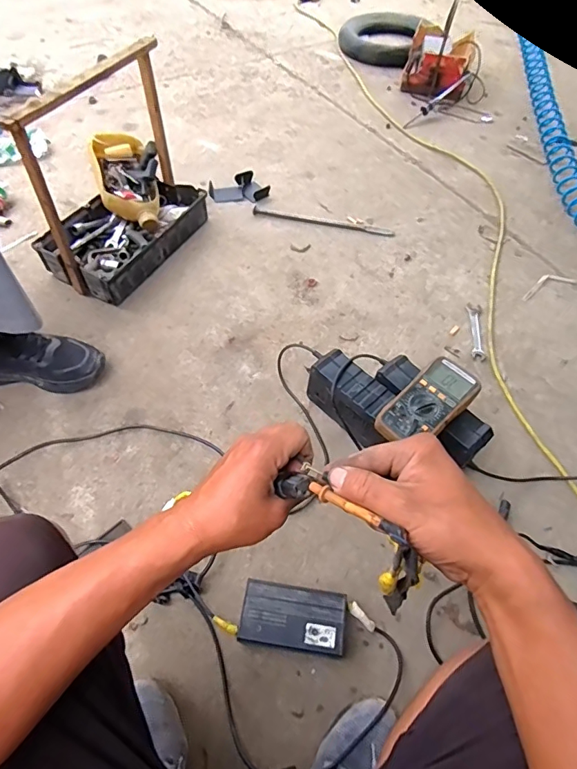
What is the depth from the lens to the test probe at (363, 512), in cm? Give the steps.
Edges: (309, 485), (409, 542)
Actual size across the line of sight ≈ 8.2 cm
Apparent size = √((409 - 309)² + (542 - 485)²) = 115 px
Focal length ≈ 450 px
Distance = focal length · actual size / apparent size = 450 · 8.2 / 115 = 32.1 cm
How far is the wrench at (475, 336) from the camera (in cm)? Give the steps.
Edges: (471, 304), (478, 360)
Actual size across the line of sight ≈ 12.0 cm
Apparent size = √((478 - 471)² + (360 - 304)²) = 56 px
Distance = focal length · actual size / apparent size = 450 · 12.0 / 56 = 96.4 cm
